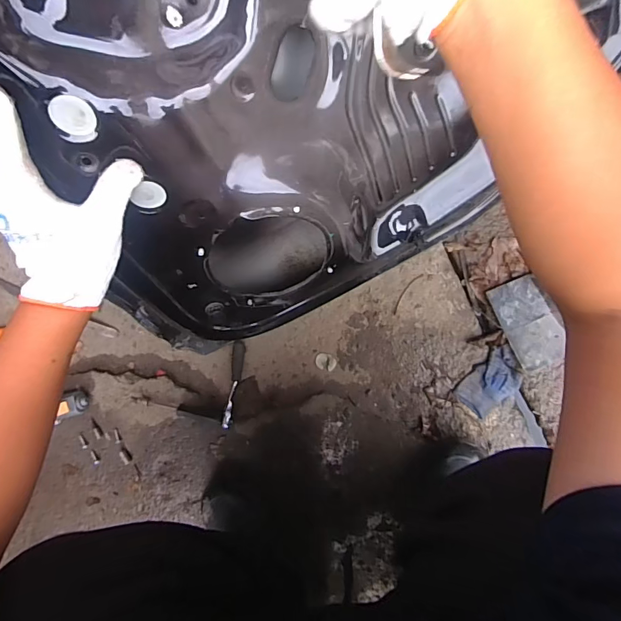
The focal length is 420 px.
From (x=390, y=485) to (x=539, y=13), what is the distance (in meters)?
0.631

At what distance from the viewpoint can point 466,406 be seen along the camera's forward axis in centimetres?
67.7

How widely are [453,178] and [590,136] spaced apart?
284 millimetres

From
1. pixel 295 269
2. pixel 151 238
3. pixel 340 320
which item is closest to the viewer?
pixel 151 238

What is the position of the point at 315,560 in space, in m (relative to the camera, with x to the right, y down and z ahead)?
(0.008, 0.396, 0.659)

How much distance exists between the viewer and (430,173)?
0.497m

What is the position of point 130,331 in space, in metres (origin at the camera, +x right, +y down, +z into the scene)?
(-0.327, 0.037, 0.755)

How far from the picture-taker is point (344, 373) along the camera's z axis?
70.7cm

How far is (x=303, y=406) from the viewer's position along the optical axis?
707 mm

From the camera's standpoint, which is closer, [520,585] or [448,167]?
[520,585]

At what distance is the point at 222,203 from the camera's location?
15.70 inches

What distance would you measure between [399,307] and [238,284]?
0.268 metres

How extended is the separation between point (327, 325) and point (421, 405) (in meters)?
0.205

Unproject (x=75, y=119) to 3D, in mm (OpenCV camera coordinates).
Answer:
(-176, -143, 311)

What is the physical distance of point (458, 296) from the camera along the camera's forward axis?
67.9 centimetres

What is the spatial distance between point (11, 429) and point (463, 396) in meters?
0.600

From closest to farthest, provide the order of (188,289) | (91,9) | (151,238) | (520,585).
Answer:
(520,585) < (91,9) < (151,238) < (188,289)

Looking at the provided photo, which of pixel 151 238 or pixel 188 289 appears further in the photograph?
pixel 188 289

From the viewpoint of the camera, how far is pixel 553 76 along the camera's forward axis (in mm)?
227

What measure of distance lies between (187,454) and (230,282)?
1.098 ft

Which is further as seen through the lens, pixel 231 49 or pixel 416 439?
pixel 416 439

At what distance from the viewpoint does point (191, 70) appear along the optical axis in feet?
1.089

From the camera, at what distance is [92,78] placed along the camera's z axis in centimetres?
30.3
